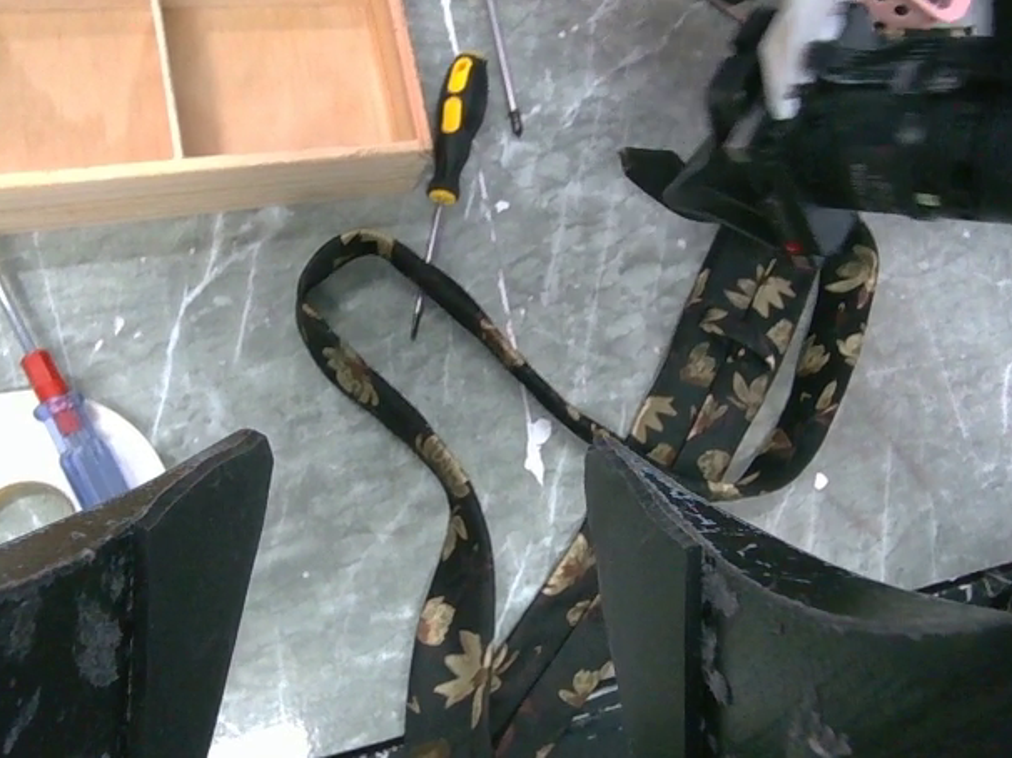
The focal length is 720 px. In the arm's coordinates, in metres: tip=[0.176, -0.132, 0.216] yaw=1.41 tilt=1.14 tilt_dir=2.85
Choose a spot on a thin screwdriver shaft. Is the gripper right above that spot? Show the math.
Thin screwdriver shaft: at (438, 207)
Going straight down, the gripper lands at: (319, 493)
Gap right in the image ≈ 0.053 m
Gap up in the image ≈ 0.152 m
Image right, in the arm's axes = (cos(yaw), sin(yaw)) = (cos(1.41), sin(1.41)) = (0.160, 0.987)
Image up, in the arm's axes = (-sin(yaw), cos(yaw)) = (-0.987, 0.160)
Move = gap right × image right + gap up × image up = 0.053 × (0.160, 0.987) + 0.152 × (-0.987, 0.160) = (-0.142, 0.077) m
Goal = tip + move = (0.176, -0.132) + (-0.142, 0.077) = (0.034, -0.055) m
Length of the move = √((-0.142)² + 0.077²) = 0.162 m
Lined up (within 0.02 m)? 0.162 ≥ 0.02, so no
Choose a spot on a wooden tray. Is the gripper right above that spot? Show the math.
Wooden tray: at (0, 94)
Going straight down, the gripper lands at: (319, 493)
Gap right in the image ≈ -0.161 m
Gap up in the image ≈ 0.182 m
Image right, in the arm's axes = (cos(yaw), sin(yaw)) = (cos(1.41), sin(1.41)) = (0.160, 0.987)
Image up, in the arm's axes = (-sin(yaw), cos(yaw)) = (-0.987, 0.160)
Move = gap right × image right + gap up × image up = -0.161 × (0.160, 0.987) + 0.182 × (-0.987, 0.160) = (-0.205, -0.130) m
Goal = tip + move = (0.176, -0.132) + (-0.205, -0.130) = (-0.029, -0.262) m
Length of the move = √((-0.205)² + (-0.130)²) = 0.243 m
Lined up (within 0.02 m)? 0.243 ≥ 0.02, so no
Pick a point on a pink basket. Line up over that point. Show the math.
Pink basket: at (900, 7)
Going straight down, the gripper lands at: (319, 493)
Gap right in the image ≈ 0.302 m
Gap up in the image ≈ 0.277 m
Image right, in the arm's axes = (cos(yaw), sin(yaw)) = (cos(1.41), sin(1.41)) = (0.160, 0.987)
Image up, in the arm's axes = (-sin(yaw), cos(yaw)) = (-0.987, 0.160)
Move = gap right × image right + gap up × image up = 0.302 × (0.160, 0.987) + 0.277 × (-0.987, 0.160) = (-0.225, 0.342) m
Goal = tip + move = (0.176, -0.132) + (-0.225, 0.342) = (-0.049, 0.210) m
Length of the move = √((-0.225)² + 0.342²) = 0.409 m
Lined up before the move (within 0.02 m)? 0.409 ≥ 0.02, so no
